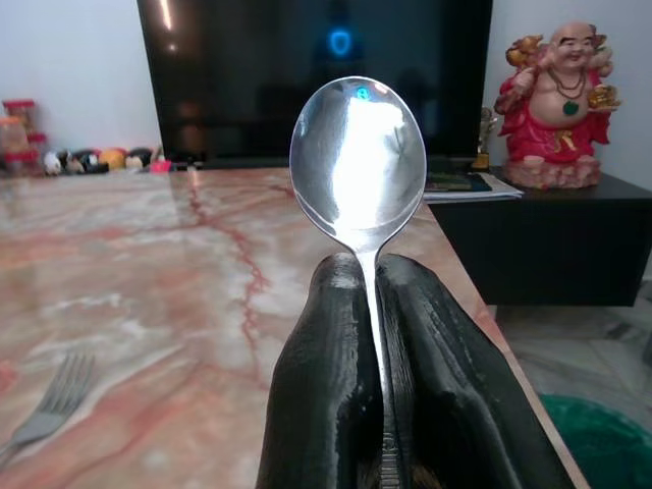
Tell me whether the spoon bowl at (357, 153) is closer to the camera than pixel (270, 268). Yes.
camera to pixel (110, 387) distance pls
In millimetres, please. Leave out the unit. 245
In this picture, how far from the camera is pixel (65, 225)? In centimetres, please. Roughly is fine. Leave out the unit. 54
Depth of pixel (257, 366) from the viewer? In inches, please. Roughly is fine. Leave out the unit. 10
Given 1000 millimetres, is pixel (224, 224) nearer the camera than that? Yes.
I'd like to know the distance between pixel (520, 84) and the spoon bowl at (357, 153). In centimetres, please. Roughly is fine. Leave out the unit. 118
